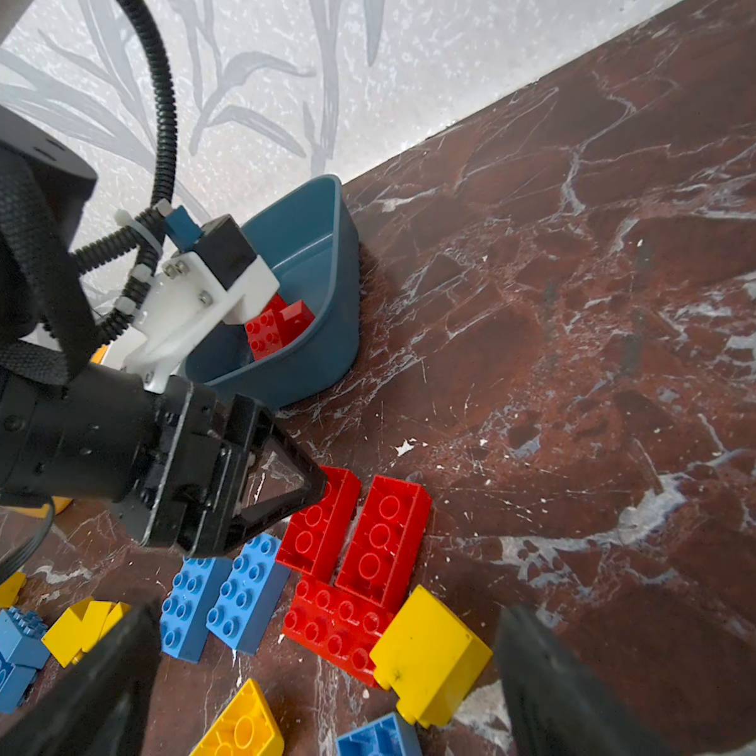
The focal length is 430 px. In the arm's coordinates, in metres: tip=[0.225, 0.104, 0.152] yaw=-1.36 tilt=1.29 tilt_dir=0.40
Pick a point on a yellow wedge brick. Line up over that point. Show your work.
Yellow wedge brick: at (429, 653)
Where the gripper would land: (502, 715)
Gap right in the image ≈ -0.017 m
Gap up in the image ≈ 0.019 m
Image right, in the arm's axes = (cos(yaw), sin(yaw)) = (cos(-1.36), sin(-1.36)) = (0.209, -0.978)
Image up, in the arm's axes = (-sin(yaw), cos(yaw)) = (0.978, 0.209)
Move = gap right · image right + gap up · image up = -0.017 · (0.209, -0.978) + 0.019 · (0.978, 0.209) = (0.015, 0.021) m
Target = tip + move = (0.225, 0.104) + (0.015, 0.021) = (0.240, 0.125) m
Distance to move = √(0.015² + 0.021²) = 0.026 m
Lined up to begin with (within 0.02 m)? 0.026 ≥ 0.02, so no
